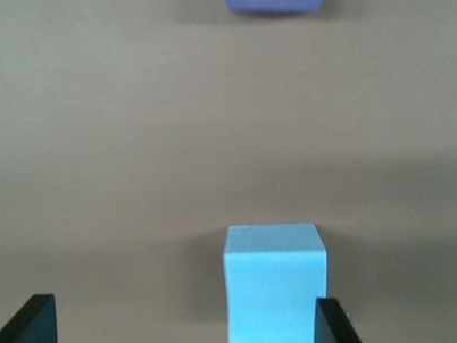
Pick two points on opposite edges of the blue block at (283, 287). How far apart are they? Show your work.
Actual size ≈ 5.7 cm
Edge pixels: (226, 287), (325, 287)
Size in the image = 325 - 226 = 99 px
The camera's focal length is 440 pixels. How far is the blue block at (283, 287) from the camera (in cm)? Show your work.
Depth = focal length × actual size / size in the image = 440 × 5.7 / 99 = 25.3 cm
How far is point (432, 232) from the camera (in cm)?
30.7
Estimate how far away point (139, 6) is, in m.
0.306
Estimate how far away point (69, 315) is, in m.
0.334
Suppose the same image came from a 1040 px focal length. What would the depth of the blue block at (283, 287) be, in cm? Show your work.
Depth = focal length × actual size / size in the image = 1040 × 5.7 / 99 = 59.9 cm
